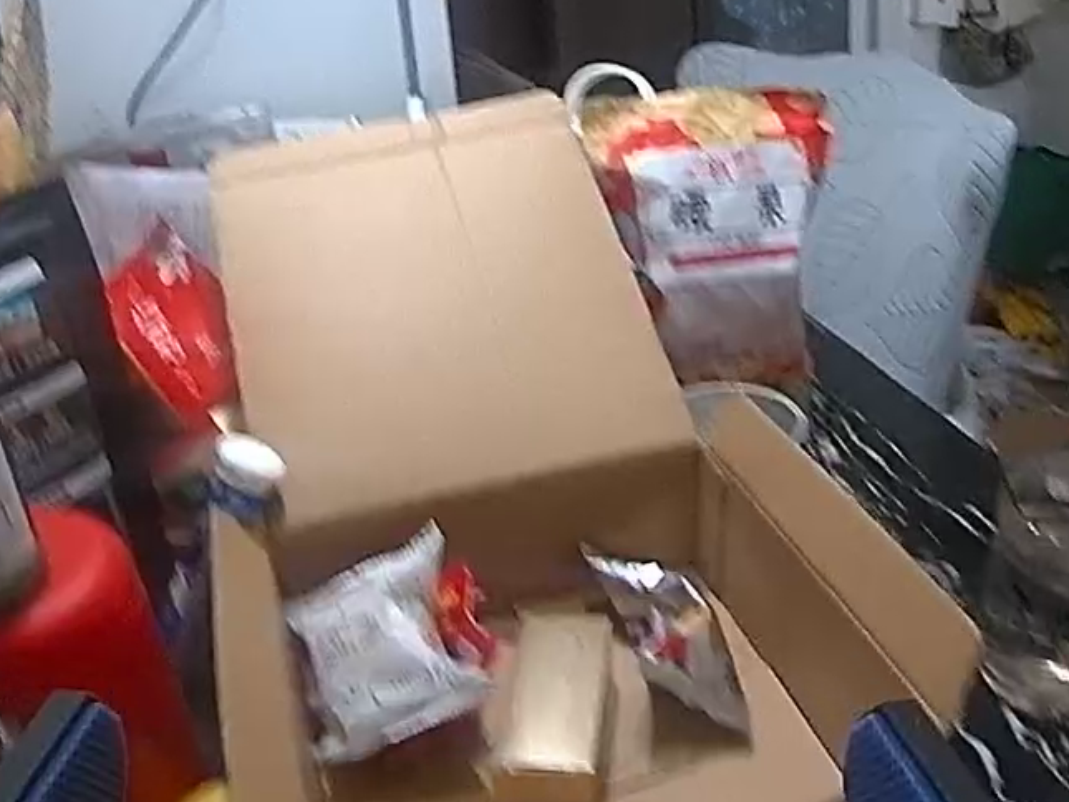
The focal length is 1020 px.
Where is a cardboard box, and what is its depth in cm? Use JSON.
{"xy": [446, 345], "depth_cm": 55.1}
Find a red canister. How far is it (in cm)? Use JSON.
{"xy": [87, 630], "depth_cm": 36.6}
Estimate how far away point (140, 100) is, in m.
1.061
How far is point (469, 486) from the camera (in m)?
0.517
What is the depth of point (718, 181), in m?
0.638
